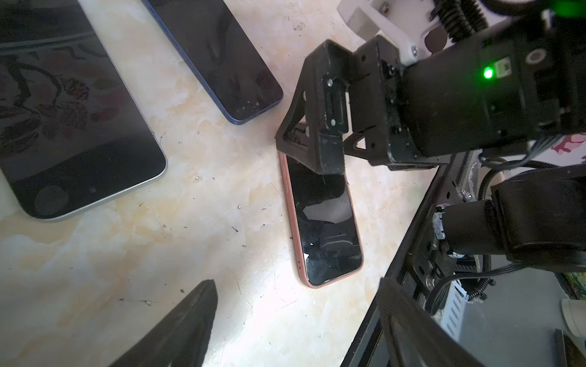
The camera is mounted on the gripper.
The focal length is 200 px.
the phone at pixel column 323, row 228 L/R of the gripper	Right.
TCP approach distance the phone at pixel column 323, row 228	0.09 m.
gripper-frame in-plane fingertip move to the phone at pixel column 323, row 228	Right: 0.03 m, down: 0.04 m.
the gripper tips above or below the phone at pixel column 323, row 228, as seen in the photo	Below.
